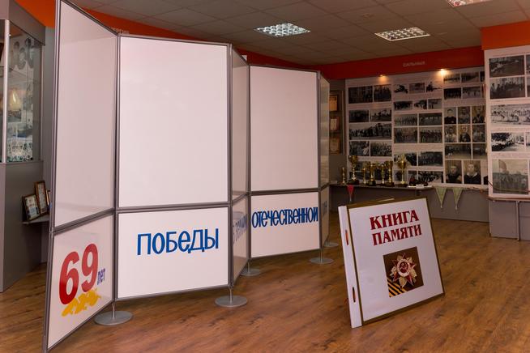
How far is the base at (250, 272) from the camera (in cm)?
412.0
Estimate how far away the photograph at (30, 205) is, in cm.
436.1
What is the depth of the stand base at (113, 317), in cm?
323.0
